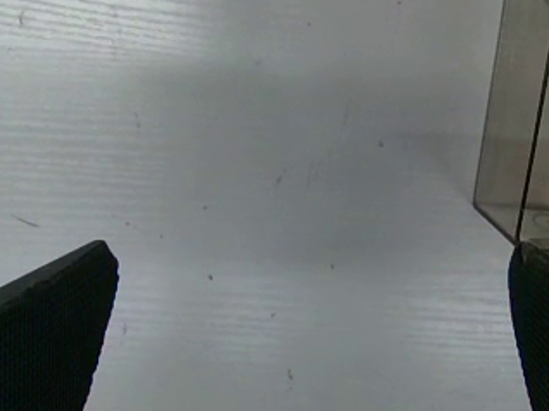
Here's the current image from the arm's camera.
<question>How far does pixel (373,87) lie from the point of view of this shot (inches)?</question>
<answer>12.2</answer>
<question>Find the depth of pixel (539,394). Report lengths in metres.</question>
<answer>0.121</answer>
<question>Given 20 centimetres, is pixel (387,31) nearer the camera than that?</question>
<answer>No.</answer>
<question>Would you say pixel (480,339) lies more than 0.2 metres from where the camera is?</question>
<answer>Yes.</answer>
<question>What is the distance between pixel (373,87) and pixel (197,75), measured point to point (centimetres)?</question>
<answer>8.0</answer>
